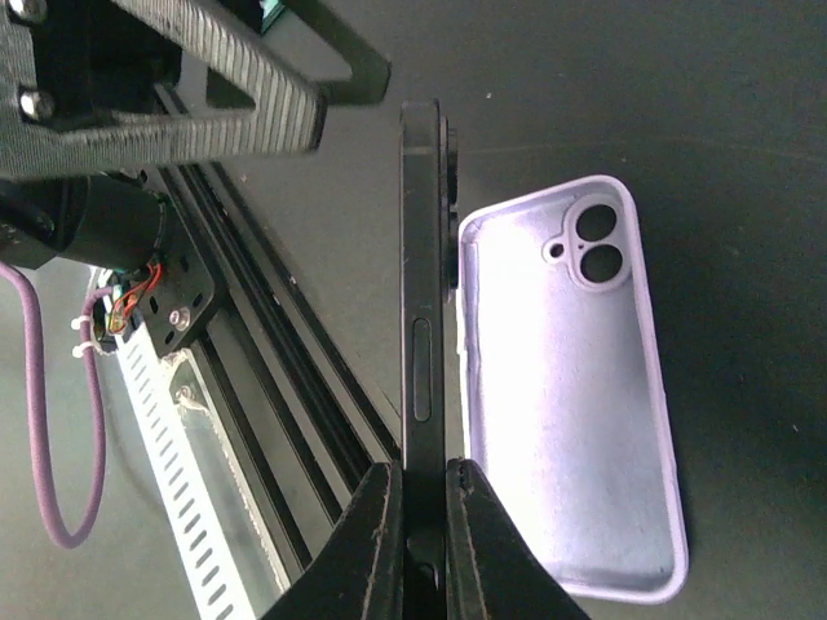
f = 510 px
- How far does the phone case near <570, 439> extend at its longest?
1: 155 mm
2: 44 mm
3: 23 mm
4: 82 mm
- 1
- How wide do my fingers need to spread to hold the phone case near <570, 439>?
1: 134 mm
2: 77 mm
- 2
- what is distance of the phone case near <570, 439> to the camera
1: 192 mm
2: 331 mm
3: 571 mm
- 1
